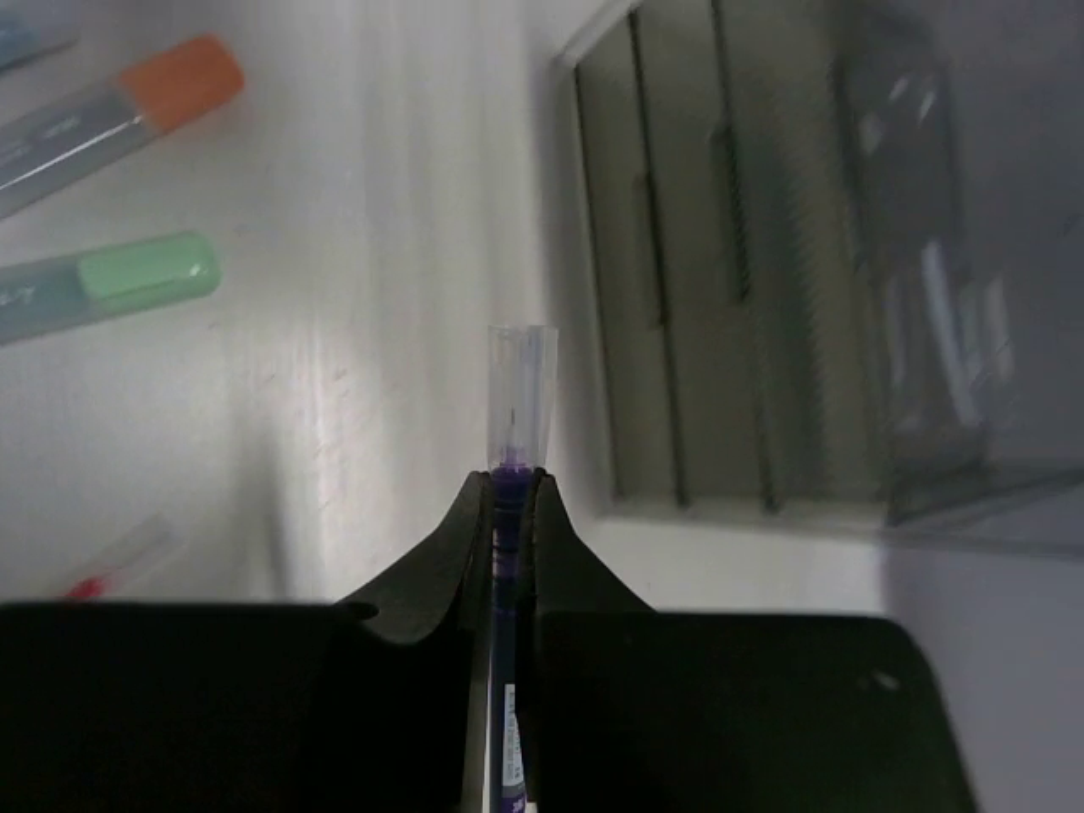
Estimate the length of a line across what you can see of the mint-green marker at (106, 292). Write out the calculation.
Physical size: about 2.3 cm
Edge pixels: (97, 252), (112, 316)
Size in pixels = sqrt((112 - 97)^2 + (316 - 252)^2) = 66 px
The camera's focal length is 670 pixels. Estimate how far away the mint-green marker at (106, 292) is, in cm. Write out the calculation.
Distance from the camera = focal length * physical size / size in pixels = 670 * 2.3 / 66 = 23.3 cm
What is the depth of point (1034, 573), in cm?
38.9
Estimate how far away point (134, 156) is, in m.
0.254
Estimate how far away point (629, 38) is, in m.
0.323
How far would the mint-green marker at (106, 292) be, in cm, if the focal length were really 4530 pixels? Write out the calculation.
Distance from the camera = focal length * physical size / size in pixels = 4530 * 2.3 / 66 = 157.9 cm
